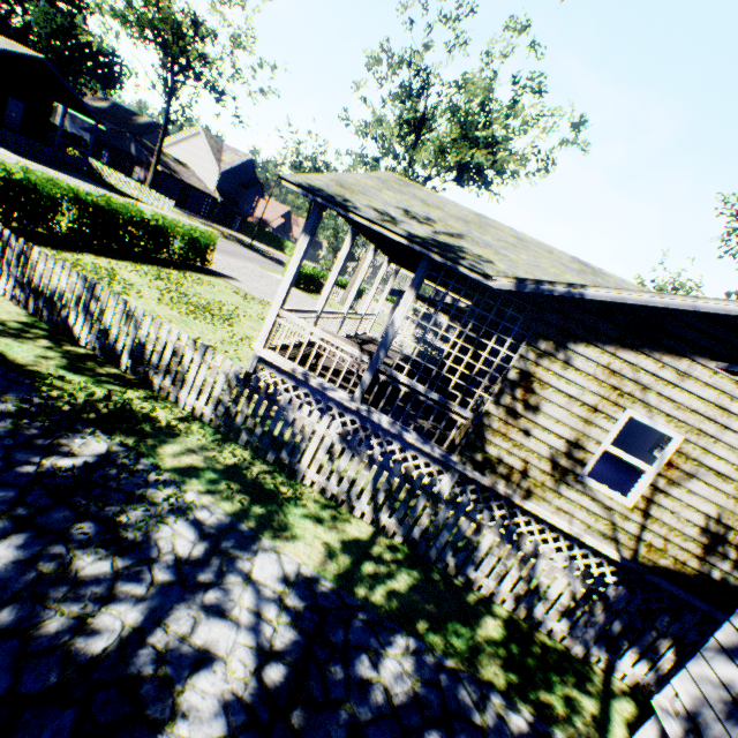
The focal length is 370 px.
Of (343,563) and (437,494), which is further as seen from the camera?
(437,494)

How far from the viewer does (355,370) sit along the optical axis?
28.6 ft

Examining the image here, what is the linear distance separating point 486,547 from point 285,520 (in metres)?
3.05

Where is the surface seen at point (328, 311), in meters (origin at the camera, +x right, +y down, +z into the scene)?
(-1.24, -1.73, 11.16)

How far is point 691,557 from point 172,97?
4780 centimetres

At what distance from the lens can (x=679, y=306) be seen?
19.2ft

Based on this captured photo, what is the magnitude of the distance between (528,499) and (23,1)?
9203 cm

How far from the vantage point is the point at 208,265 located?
1938 cm

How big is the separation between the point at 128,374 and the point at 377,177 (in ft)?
27.0

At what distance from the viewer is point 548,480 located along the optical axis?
7168mm

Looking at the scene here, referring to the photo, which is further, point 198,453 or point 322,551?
point 198,453

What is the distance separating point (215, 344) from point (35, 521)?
7.08 meters

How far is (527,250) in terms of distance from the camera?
9.41 meters

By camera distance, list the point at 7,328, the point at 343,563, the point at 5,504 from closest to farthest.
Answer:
the point at 5,504, the point at 343,563, the point at 7,328

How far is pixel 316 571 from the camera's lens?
187 inches

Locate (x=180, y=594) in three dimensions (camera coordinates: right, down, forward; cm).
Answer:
(-188, 225, 368)

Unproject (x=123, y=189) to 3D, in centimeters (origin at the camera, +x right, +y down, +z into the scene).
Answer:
(-2476, -1812, 3728)

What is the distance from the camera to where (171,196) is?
47.5 m

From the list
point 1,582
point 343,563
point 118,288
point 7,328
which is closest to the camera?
point 1,582

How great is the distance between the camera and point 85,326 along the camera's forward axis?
6.87 meters

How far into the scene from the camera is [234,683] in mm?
3211

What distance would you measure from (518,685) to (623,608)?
79.0 inches

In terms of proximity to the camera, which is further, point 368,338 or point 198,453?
point 368,338
